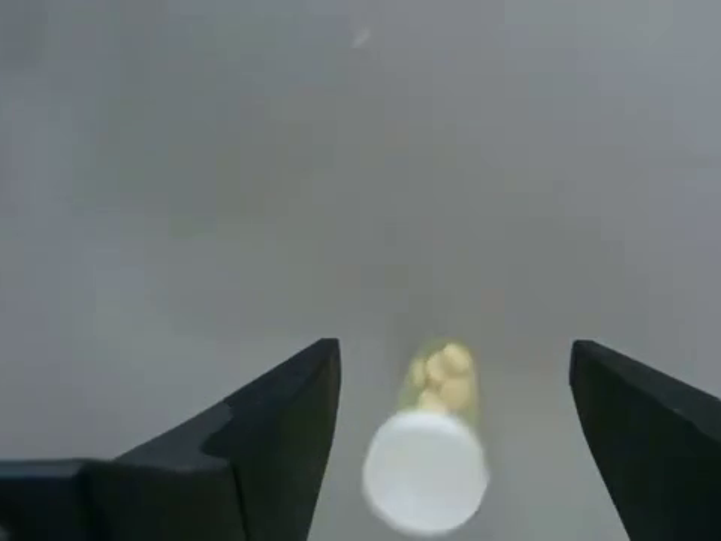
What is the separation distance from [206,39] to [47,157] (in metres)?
0.079

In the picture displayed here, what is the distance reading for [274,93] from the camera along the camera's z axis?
0.504 ft

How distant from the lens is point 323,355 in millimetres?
97

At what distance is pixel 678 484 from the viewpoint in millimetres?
65

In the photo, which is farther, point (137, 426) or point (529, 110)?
point (137, 426)

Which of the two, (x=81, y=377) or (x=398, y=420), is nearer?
(x=398, y=420)

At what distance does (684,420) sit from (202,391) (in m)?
0.164

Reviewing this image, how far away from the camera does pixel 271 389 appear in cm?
8.1

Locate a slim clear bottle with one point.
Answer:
(428, 450)

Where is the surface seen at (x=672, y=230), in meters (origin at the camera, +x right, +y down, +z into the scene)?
(0.085, -0.011, 0.124)

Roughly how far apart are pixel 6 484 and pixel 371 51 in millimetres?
132

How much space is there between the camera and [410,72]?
0.139 metres

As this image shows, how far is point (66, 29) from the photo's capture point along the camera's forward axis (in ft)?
0.568

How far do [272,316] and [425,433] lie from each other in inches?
3.40

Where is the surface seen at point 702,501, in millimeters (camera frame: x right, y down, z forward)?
(46, 31, 60)

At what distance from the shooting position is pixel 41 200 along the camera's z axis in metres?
0.194

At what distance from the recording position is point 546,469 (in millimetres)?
152
